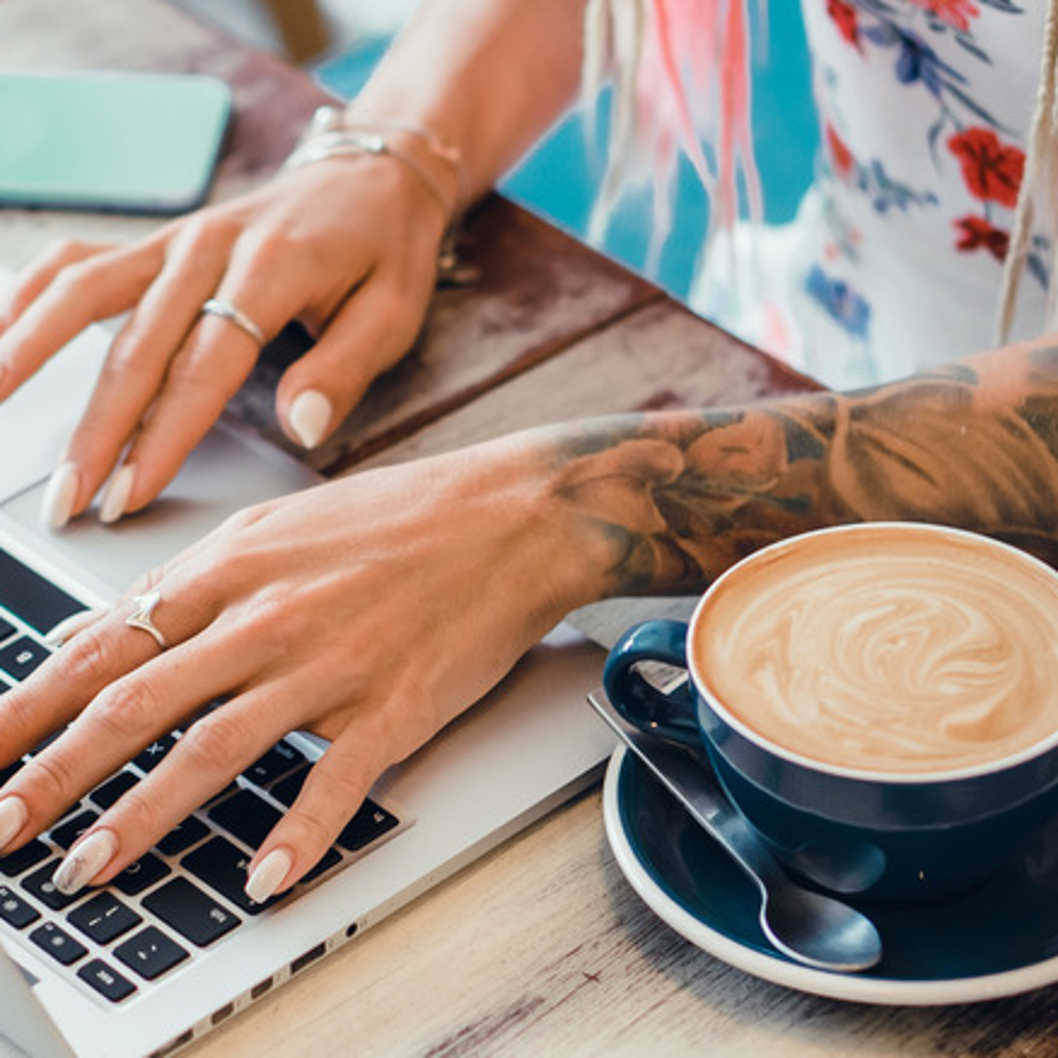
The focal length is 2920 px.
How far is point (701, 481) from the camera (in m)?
0.852
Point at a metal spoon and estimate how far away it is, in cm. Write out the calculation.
Position in the image: (776, 890)
Opposite edges: (595, 696), (861, 969)
Apparent size = √((861 - 595)² + (969 - 696)²) = 381 px
Physical size ≈ 9.4 cm
Depth = focal length · physical size / apparent size = 2920 · 9.4 / 381 = 72.0 cm
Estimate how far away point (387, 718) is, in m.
0.783
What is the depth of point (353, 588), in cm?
82.0
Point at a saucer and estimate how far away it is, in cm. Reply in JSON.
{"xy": [952, 933], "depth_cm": 71.1}
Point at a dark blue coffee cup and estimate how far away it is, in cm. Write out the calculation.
Position in the image: (856, 800)
Opposite edges: (609, 699), (1044, 820)
Apparent size = √((1044 - 609)² + (820 - 699)²) = 452 px
Physical size ≈ 10.7 cm
Depth = focal length · physical size / apparent size = 2920 · 10.7 / 452 = 69.1 cm
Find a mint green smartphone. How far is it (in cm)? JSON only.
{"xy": [1, 136], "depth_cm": 106.8}
